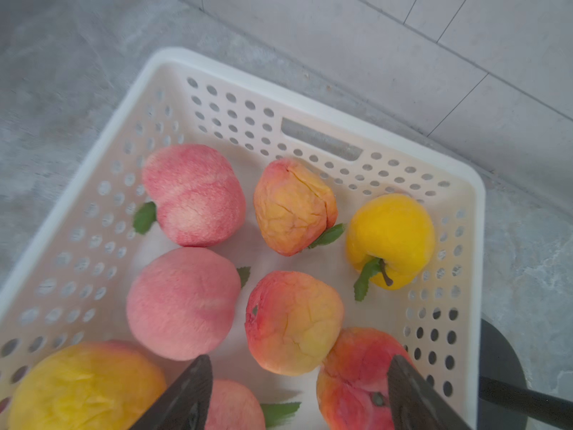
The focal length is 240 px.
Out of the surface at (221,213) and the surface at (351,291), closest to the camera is the surface at (221,213).
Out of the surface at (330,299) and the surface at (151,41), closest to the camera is the surface at (330,299).
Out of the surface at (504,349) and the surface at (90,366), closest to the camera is the surface at (90,366).
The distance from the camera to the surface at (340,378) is 14.6 centimetres.
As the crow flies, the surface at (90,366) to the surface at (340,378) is 14.0 centimetres.
